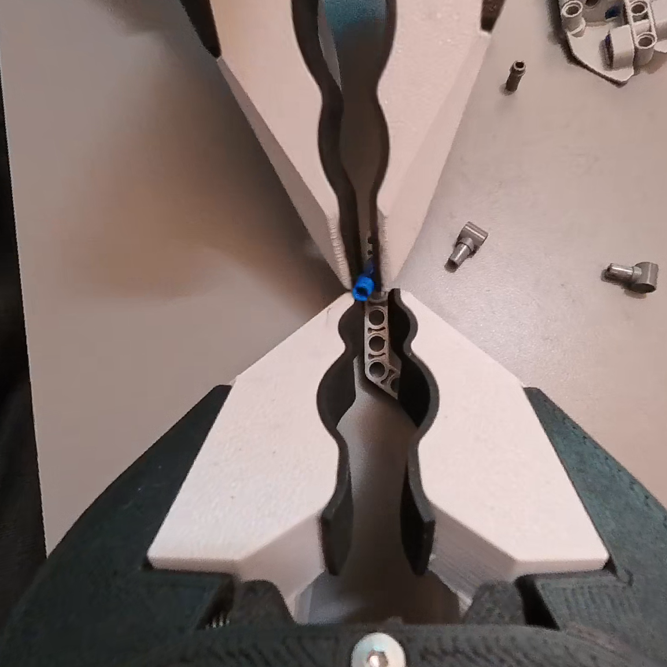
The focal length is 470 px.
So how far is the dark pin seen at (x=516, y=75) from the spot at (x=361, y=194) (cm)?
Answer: 7 cm
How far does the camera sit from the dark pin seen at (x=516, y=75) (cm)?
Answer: 17 cm
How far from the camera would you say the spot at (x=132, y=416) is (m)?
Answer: 0.15 m
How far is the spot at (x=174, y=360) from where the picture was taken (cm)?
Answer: 16 cm
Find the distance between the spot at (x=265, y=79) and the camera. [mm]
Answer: 110 mm
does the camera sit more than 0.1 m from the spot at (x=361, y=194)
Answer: yes
